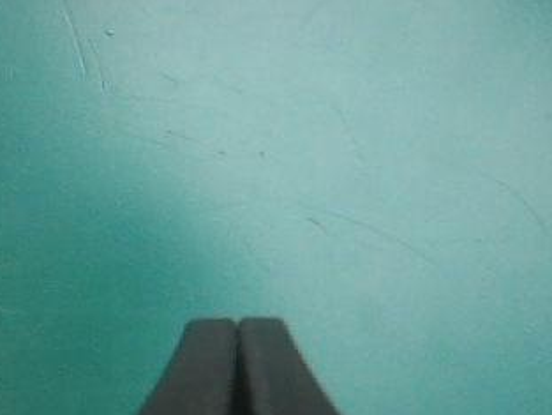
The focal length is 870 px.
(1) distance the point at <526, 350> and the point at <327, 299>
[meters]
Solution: Approximately 0.074 m
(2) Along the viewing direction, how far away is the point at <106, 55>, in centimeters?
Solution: Approximately 30.1 cm
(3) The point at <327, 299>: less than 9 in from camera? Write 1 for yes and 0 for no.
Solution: 0
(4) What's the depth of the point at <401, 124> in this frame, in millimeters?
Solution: Approximately 315 mm
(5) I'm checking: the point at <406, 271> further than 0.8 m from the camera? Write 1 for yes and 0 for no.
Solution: 0
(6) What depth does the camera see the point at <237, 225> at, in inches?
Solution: Approximately 12.1 in
